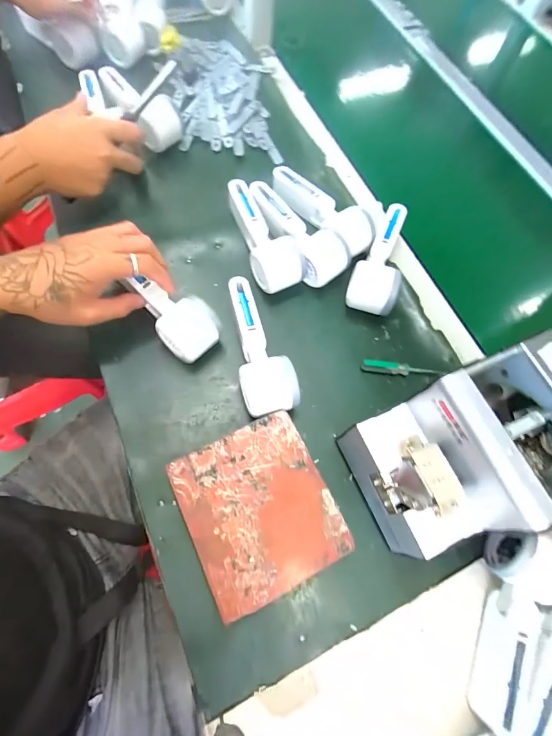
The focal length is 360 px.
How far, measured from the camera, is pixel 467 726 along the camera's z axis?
1.047 feet

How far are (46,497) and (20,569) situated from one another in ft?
0.455

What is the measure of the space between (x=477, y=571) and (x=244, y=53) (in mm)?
878

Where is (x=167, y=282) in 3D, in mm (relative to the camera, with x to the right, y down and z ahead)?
(-117, -92, 388)

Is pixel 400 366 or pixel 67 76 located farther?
pixel 67 76

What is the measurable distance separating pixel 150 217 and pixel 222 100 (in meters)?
0.243

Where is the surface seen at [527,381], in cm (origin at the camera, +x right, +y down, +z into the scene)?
(21.9, 1.1, 31.4)

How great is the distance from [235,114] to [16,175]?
34.6 centimetres

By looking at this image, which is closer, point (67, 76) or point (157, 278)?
point (157, 278)

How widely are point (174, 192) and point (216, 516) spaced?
1.521 ft

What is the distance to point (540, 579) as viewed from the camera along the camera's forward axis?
1.100 feet

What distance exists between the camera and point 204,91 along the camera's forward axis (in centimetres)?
59.4

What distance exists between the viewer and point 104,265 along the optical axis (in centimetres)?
33.2

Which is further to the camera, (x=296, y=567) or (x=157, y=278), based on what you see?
(x=157, y=278)

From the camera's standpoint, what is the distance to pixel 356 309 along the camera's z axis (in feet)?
1.525

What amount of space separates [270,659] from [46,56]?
932mm

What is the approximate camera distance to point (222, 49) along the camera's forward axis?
0.666m

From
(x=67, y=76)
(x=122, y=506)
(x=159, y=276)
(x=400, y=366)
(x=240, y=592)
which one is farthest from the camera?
(x=67, y=76)

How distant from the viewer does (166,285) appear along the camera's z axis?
388 mm

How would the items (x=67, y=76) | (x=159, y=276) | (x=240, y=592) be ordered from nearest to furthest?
(x=240, y=592) < (x=159, y=276) < (x=67, y=76)

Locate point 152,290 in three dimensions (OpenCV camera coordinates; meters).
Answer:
(-0.136, -0.085, 0.397)

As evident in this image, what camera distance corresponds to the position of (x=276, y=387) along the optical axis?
14.78 inches

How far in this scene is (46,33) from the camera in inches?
23.46
